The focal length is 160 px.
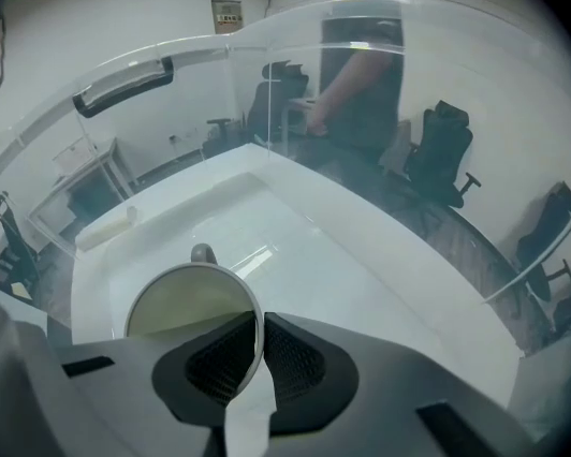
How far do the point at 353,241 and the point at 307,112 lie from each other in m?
0.291

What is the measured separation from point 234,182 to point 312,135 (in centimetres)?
21.0

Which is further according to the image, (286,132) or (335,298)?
(286,132)

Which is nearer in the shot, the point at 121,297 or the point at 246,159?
the point at 121,297

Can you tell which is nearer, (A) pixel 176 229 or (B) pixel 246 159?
(A) pixel 176 229

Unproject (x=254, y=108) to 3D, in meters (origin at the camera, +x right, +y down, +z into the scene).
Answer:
(-0.079, -0.348, 0.403)

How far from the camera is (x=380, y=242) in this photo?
0.268 m

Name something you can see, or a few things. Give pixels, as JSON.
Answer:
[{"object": "cup wall", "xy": [184, 305]}]

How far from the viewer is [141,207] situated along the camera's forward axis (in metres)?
0.289

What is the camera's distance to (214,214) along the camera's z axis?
29.0cm

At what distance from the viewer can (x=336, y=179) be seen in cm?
35.8

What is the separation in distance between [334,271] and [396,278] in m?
0.104

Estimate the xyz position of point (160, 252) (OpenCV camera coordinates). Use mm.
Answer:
(-214, 42, 229)

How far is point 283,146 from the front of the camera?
41.4cm

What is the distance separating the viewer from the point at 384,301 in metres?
0.209

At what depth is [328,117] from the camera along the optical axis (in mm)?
296

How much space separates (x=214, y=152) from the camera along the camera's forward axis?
1.469 feet

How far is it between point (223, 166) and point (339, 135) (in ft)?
0.957
